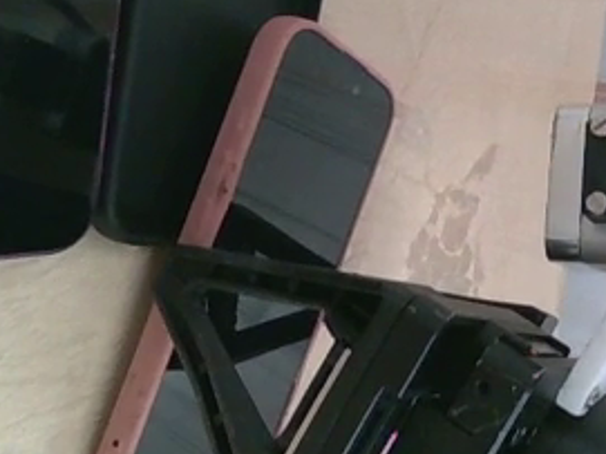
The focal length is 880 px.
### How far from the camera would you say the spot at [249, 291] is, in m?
0.220 m

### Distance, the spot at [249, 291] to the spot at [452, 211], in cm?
20.5 cm

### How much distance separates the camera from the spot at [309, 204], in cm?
27.3 cm

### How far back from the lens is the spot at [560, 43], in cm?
48.1 cm

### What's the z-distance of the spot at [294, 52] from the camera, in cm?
24.4 cm

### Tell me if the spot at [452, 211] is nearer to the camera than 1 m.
yes

